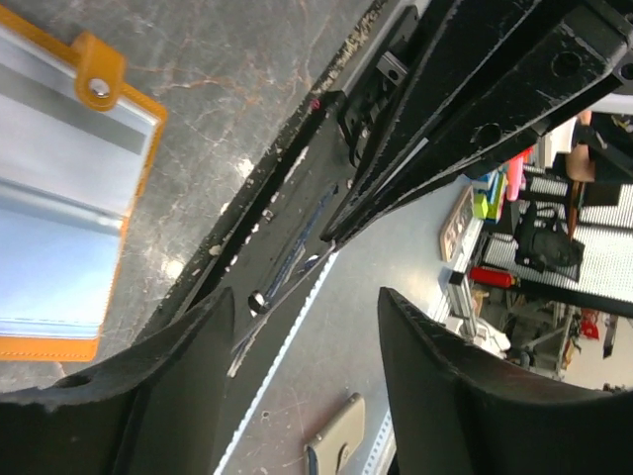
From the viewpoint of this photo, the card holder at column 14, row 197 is 20.0 centimeters away.
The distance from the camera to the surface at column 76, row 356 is 23.6 centimeters.
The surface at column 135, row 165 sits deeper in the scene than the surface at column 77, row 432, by 19.9 centimeters.
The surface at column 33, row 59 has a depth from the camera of 19.7 centimeters.
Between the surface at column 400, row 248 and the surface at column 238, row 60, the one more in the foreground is the surface at column 238, row 60.
